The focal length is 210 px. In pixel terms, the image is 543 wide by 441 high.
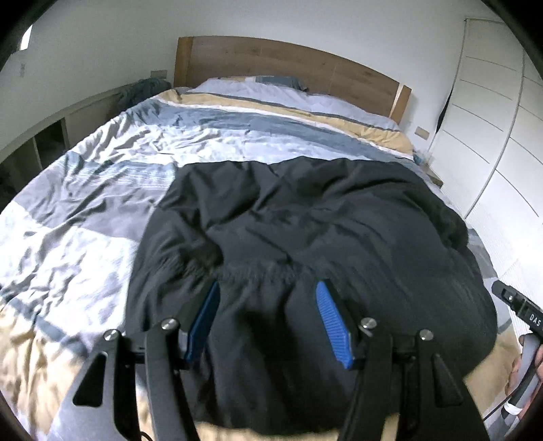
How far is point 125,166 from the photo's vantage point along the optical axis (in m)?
0.43

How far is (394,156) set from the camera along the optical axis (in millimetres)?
1004

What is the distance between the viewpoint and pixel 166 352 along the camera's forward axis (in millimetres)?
57

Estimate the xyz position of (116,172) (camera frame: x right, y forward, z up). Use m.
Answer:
(-0.385, 0.405, 0.146)

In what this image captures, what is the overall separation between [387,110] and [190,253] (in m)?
1.81

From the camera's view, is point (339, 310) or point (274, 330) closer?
point (339, 310)

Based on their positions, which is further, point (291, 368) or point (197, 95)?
point (197, 95)

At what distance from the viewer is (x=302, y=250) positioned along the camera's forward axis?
186 millimetres

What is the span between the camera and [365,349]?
0.208 feet

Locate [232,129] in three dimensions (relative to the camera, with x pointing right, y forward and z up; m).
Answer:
(-0.142, 0.708, 0.375)

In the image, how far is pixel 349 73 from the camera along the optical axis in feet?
3.78

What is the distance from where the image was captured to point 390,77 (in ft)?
3.70

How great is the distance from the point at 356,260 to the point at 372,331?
0.10 metres

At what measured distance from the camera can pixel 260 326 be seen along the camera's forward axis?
0.435 feet

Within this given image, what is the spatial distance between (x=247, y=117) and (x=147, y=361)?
996 mm

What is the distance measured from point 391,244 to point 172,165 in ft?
1.65

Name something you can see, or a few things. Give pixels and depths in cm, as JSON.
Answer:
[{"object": "large black garment", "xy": [305, 231], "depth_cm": 20.2}]
